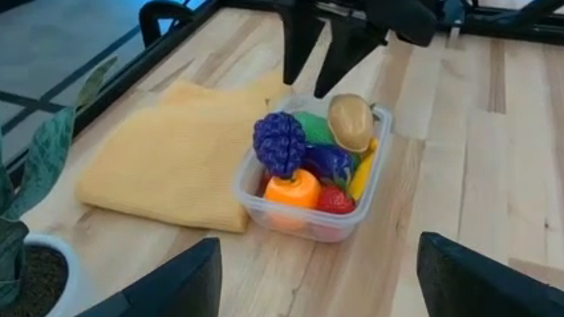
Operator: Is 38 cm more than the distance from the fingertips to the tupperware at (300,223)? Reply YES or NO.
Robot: YES
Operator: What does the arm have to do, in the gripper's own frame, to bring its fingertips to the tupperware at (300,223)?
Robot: right by 0.9 cm, then down by 10.8 cm, then forward by 24.2 cm
